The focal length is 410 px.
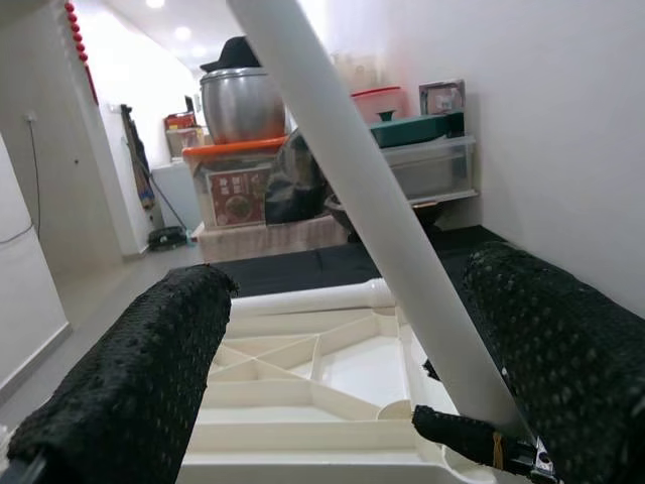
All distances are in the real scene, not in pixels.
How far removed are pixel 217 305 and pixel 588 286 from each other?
0.074 m

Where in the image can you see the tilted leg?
(343,170)

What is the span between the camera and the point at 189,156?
1.095 m

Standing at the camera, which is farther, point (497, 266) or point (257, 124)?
point (257, 124)

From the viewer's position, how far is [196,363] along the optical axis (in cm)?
7.4

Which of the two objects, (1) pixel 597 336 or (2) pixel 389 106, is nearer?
(1) pixel 597 336

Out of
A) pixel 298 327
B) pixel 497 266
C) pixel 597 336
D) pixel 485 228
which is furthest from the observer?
pixel 485 228

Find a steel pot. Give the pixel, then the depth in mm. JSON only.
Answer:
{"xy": [242, 102], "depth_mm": 1107}

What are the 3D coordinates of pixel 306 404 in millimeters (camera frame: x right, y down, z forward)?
(-18, 175, 433)

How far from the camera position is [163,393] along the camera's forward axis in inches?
2.59

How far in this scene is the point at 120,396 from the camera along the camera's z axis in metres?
0.061

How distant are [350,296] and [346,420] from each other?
228mm

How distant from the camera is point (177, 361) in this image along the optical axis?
6.9 cm

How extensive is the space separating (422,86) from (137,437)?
108.5 centimetres

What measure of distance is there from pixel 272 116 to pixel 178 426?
3.750 ft

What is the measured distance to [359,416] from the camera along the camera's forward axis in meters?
0.394

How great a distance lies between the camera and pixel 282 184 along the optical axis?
3.681 feet

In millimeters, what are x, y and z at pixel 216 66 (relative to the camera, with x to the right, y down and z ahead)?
(-294, -478, 1121)

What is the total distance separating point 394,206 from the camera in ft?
0.588
